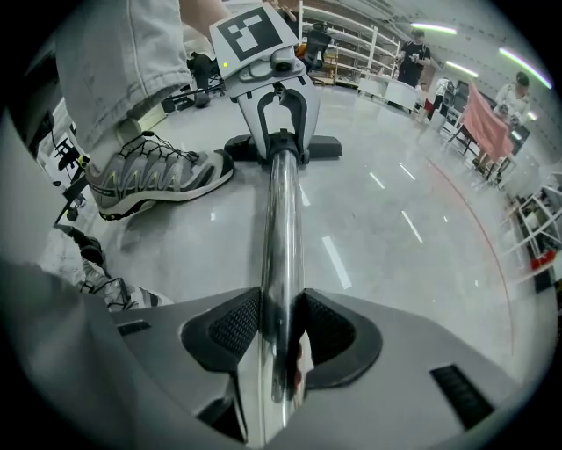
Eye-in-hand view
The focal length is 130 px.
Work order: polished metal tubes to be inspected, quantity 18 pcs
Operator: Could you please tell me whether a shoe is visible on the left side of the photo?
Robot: Yes, a shoe is visible on the left side.
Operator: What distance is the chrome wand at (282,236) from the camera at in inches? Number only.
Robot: 4.4
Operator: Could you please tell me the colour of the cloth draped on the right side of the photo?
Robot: Pink
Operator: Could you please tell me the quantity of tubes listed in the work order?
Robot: 18 pcs
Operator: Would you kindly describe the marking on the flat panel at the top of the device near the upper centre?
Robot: It has a square black-and-white marker, much like a blocky coded tag.
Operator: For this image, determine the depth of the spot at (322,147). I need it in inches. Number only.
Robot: 9.5
